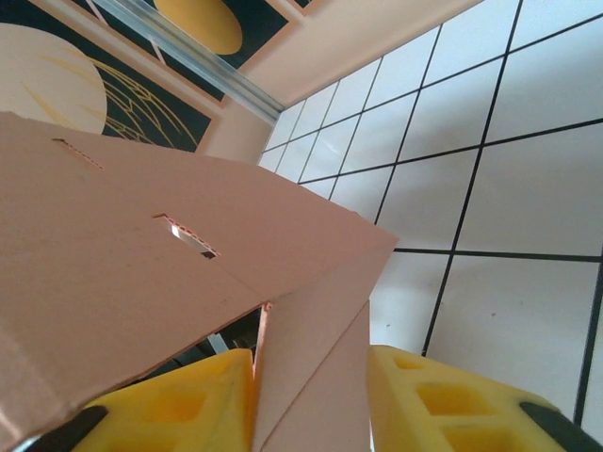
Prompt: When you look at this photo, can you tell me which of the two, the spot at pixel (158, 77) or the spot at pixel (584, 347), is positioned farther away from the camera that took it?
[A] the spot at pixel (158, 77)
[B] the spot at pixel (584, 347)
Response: A

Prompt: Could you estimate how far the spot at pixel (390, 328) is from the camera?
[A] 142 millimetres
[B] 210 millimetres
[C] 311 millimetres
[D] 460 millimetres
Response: C

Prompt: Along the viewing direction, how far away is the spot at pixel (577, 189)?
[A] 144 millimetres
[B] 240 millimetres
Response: B

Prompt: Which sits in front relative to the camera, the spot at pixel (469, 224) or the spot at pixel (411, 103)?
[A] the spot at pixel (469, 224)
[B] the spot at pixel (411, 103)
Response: A

